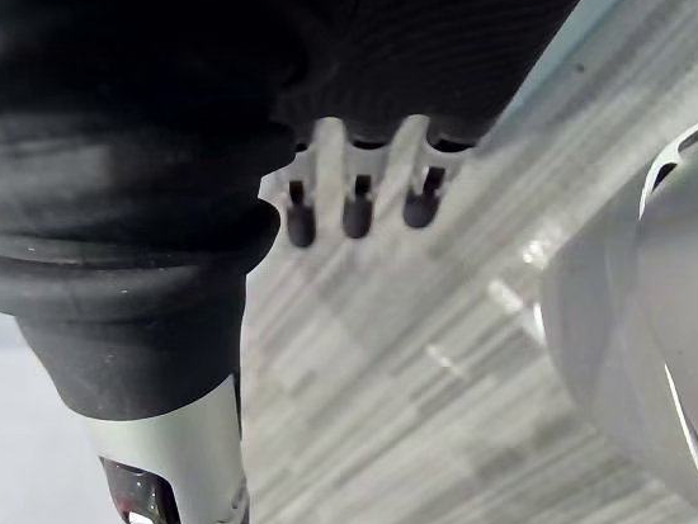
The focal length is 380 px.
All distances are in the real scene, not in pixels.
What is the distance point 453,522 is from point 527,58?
0.673 meters

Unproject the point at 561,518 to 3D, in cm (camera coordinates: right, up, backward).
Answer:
(28.0, -33.8, -49.6)

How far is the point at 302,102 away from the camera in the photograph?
0.074 meters

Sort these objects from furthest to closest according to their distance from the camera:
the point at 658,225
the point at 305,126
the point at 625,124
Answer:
the point at 625,124
the point at 658,225
the point at 305,126

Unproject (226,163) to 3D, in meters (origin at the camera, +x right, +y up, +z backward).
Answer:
(-0.016, 0.013, -0.049)

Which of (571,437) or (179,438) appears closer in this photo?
(179,438)

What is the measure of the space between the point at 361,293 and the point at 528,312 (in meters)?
0.281

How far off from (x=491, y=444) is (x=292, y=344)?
1.365 ft

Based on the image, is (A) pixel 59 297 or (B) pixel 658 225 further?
(B) pixel 658 225

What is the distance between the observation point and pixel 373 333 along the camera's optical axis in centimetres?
68.2

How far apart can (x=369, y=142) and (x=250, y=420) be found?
0.875 m

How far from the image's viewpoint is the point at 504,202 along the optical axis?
0.570m

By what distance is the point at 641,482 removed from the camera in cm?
45.4

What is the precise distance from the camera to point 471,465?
0.567 meters

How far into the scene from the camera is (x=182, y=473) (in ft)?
0.207

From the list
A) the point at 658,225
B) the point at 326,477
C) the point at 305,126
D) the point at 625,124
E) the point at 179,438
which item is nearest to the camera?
the point at 179,438

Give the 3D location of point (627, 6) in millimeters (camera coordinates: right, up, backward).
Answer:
(350, 321, -500)

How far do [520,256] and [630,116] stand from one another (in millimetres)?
211

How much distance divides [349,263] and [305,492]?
1.559ft

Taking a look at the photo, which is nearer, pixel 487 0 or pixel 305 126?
pixel 487 0

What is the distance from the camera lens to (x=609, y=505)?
46.8 cm

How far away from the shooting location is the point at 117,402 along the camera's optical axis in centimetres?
5.2

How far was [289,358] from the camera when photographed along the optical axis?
0.795 meters
